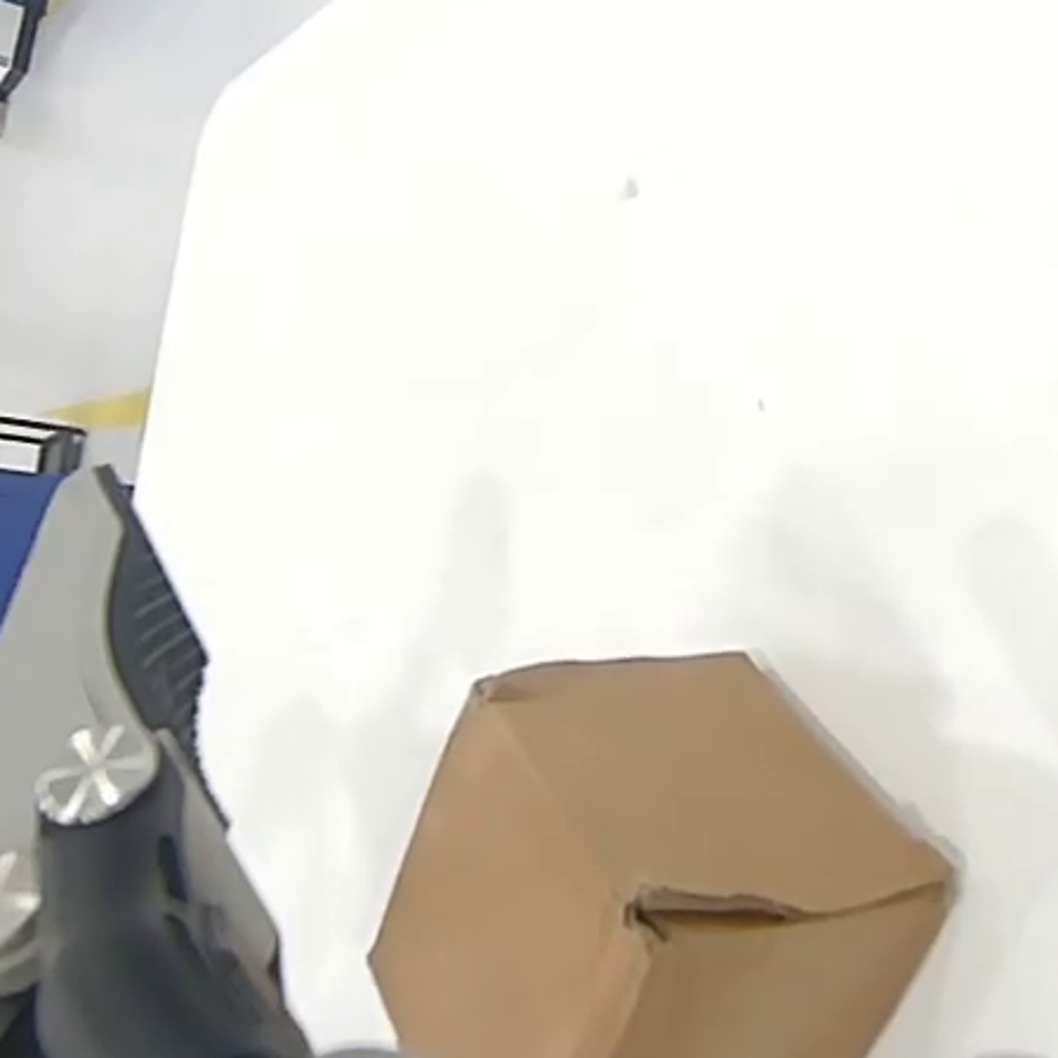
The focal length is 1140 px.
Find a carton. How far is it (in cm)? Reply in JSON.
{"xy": [658, 884], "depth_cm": 20.8}
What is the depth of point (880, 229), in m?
0.296
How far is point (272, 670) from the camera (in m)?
0.527
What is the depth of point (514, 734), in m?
0.238
